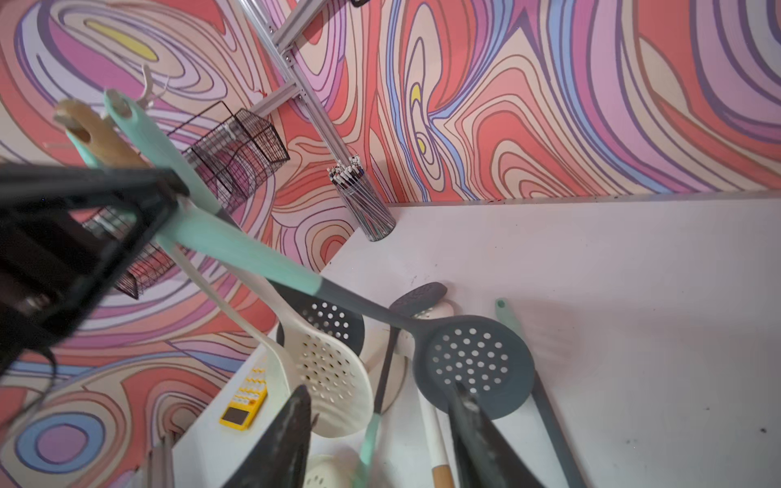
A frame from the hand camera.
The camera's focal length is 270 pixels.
Query: Relative to the TCP, is the wood-ended handle near (96, 134) off to the right?
Result: No
Query: Please tell me how far I should go up or down in the tool frame to center on the wood-ended handle near (96, 134).
Result: Up: 2.6 in
Query: What is the depth value of the wood-ended handle near (96, 134)?
Result: Approx. 7.7 in
